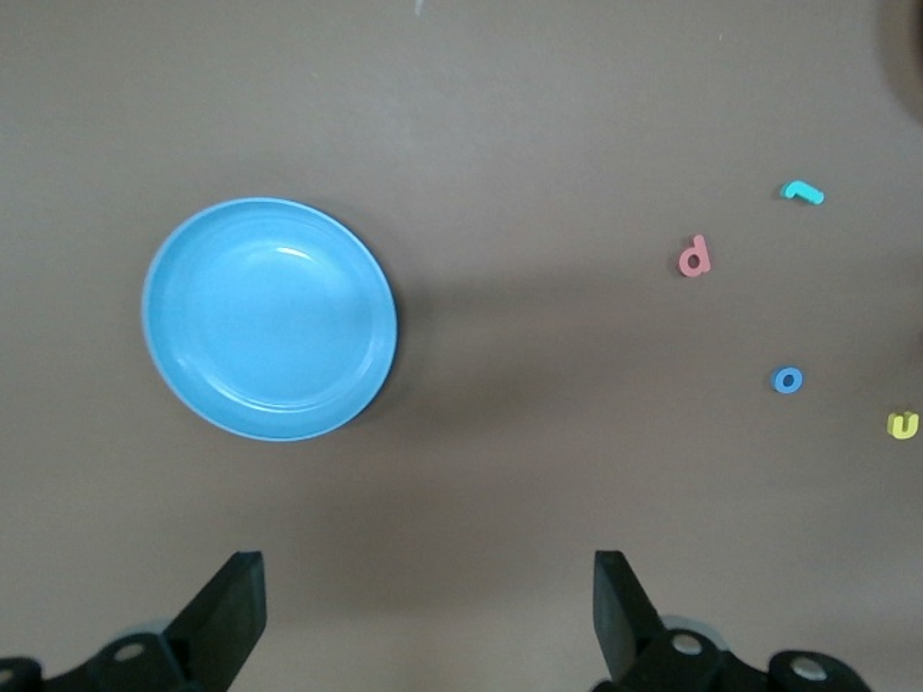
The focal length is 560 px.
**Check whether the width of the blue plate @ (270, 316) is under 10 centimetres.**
no

